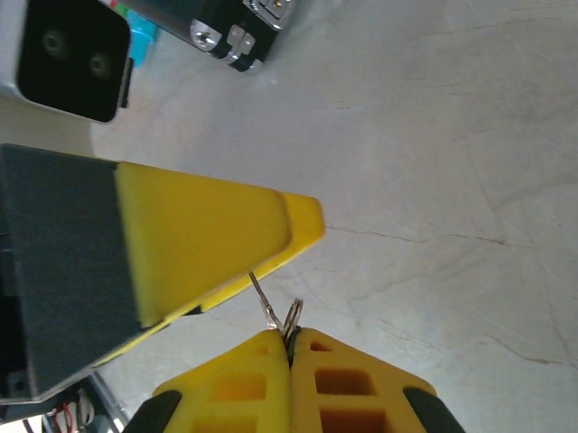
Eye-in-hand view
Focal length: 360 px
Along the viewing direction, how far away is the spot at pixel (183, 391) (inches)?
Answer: about 2.5 in
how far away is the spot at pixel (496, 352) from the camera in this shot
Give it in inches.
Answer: about 6.5 in
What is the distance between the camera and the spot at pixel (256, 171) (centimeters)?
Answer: about 28.1 cm
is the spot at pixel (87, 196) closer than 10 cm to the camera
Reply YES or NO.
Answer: YES
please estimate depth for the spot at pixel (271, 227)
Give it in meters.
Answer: about 0.085 m
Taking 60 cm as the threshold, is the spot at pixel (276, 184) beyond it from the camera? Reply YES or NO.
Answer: NO
